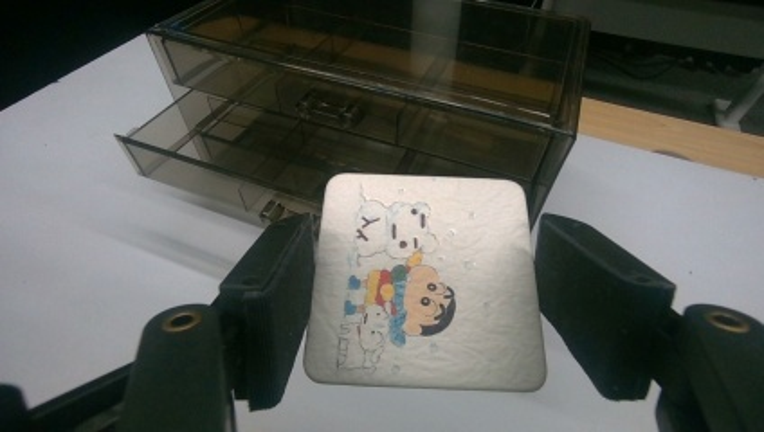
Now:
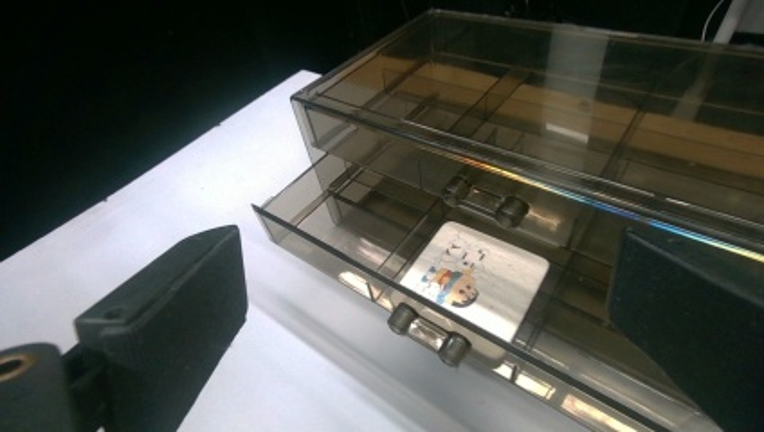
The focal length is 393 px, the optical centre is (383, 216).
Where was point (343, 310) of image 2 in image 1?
[221, 236]
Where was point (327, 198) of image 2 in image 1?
[193, 137]
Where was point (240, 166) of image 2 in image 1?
[92, 121]
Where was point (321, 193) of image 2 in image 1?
[187, 132]
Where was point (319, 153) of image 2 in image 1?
[182, 90]
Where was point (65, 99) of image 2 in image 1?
out of view
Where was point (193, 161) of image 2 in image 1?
[29, 118]
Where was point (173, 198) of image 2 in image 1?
[9, 156]
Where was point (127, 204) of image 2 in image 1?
out of view
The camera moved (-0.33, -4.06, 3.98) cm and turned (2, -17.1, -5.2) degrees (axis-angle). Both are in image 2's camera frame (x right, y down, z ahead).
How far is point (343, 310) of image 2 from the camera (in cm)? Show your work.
Same point in image 1: (221, 236)
Lens distortion: small
Corrected for the turn = (221, 236) rotated by (-2, 17.1, 5.2) degrees = (345, 239)
Shift in y = 239 - 310 = -71 px
Pixels from centre = 239 - 216 = 23 px
Depth = (focal length * move down - pixels from centre * move ahead) / shift = (393 * (-4.06) - 23 * 3.98) / (-71) = (-1595.58 - 91.54) / (-71) = -1687.12 / (-71) = 23.8 cm
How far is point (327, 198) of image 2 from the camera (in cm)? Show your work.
Same point in image 1: (193, 137)
Lens distortion: small
Corrected for the turn = (193, 137) rotated by (-2, 17.1, 5.2) degrees = (330, 147)
Shift in y = 147 - 198 = -51 px
Pixels from centre = 147 - 216 = -69 px
Depth = (focal length * move down - pixels from centre * move ahead) / shift = (393 * (-4.06) - (-69) * 3.98) / (-51) = (-1595.58 - (-274.62)) / (-51) = -1320.96 / (-51) = 25.9 cm
